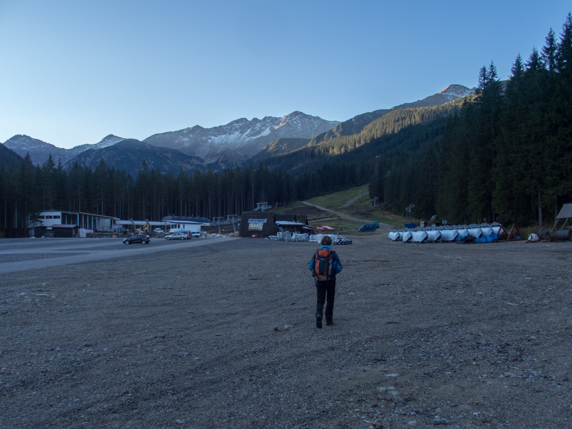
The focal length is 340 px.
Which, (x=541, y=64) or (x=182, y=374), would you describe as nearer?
(x=182, y=374)

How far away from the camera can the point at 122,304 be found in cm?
938

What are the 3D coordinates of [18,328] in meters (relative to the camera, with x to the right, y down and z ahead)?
(-5.37, 2.31, 7.08)

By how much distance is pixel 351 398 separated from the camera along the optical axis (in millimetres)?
3926

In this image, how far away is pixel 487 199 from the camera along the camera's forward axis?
40.4m

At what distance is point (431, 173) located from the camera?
211 feet

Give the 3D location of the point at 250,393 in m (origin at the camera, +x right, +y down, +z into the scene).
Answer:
(-0.42, 2.14, 4.10)

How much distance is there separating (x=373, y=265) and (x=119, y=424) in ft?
48.0

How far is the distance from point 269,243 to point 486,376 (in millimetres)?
38516

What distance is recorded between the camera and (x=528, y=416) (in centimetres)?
341

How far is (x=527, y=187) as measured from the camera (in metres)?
32.2

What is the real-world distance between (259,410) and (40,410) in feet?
7.84

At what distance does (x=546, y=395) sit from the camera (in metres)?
3.81

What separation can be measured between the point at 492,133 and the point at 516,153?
21.7ft

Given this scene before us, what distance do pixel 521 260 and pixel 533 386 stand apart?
14695 mm

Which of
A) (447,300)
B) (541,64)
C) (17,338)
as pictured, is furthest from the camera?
(541,64)

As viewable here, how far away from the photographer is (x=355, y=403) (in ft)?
12.5

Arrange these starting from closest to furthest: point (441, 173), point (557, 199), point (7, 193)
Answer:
point (557, 199), point (441, 173), point (7, 193)

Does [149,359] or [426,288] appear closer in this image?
[149,359]

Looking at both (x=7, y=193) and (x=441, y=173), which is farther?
(x=7, y=193)

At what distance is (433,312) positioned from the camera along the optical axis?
7.69 m

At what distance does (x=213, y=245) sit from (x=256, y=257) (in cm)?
1598

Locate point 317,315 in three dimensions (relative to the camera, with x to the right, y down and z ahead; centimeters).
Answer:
(62, 202, 679)
